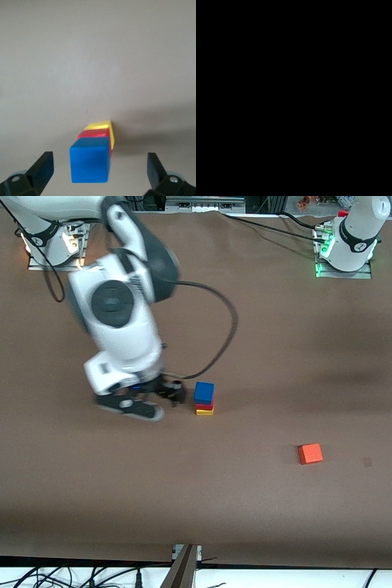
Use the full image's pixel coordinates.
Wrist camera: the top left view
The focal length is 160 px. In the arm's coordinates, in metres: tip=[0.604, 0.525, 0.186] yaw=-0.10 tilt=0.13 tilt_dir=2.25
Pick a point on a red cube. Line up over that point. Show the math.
Red cube: at (95, 134)
Going straight down, the gripper lands at: (108, 141)
Error right in the picture ≈ -0.022 m
Error up in the picture ≈ 0.001 m
Picture right, in the arm's axes = (cos(yaw), sin(yaw)) = (cos(-0.10), sin(-0.10)) = (0.995, -0.100)
Picture up, in the arm's axes = (-sin(yaw), cos(yaw)) = (0.100, 0.995)
Move = error right × picture right + error up × picture up = -0.022 × (0.995, -0.100) + 0.001 × (0.100, 0.995) = (-0.022, 0.003) m
Target = tip + move = (0.604, 0.525) + (-0.022, 0.003) = (0.582, 0.528) m
Length of the move = √((-0.022)² + 0.003²) = 0.022 m
Lined up before the move (within 0.02 m)? 0.022 ≥ 0.02, so no
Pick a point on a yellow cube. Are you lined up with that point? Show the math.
Yellow cube: at (102, 126)
Going straight down, the gripper lands at: (108, 141)
Error right in the picture ≈ -0.022 m
Error up in the picture ≈ 0.003 m
Picture right, in the arm's axes = (cos(yaw), sin(yaw)) = (cos(-0.10), sin(-0.10)) = (0.995, -0.100)
Picture up, in the arm's axes = (-sin(yaw), cos(yaw)) = (0.100, 0.995)
Move = error right × picture right + error up × picture up = -0.022 × (0.995, -0.100) + 0.003 × (0.100, 0.995) = (-0.022, 0.005) m
Target = tip + move = (0.604, 0.525) + (-0.022, 0.005) = (0.582, 0.530) m
Length of the move = √((-0.022)² + 0.005²) = 0.023 m
Lined up (within 0.02 m)? 0.023 ≥ 0.02, so no
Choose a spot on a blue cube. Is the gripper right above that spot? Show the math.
Blue cube: at (90, 164)
Going straight down, the gripper lands at: (108, 141)
Error right in the picture ≈ -0.020 m
Error up in the picture ≈ -0.026 m
Picture right, in the arm's axes = (cos(yaw), sin(yaw)) = (cos(-0.10), sin(-0.10)) = (0.995, -0.100)
Picture up, in the arm's axes = (-sin(yaw), cos(yaw)) = (0.100, 0.995)
Move = error right × picture right + error up × picture up = -0.020 × (0.995, -0.100) + (-0.026) × (0.100, 0.995) = (-0.022, -0.024) m
Target = tip + move = (0.604, 0.525) + (-0.022, -0.024) = (0.582, 0.501) m
Length of the move = √((-0.022)² + (-0.024)²) = 0.033 m
Lined up (within 0.02 m)? 0.033 ≥ 0.02, so no
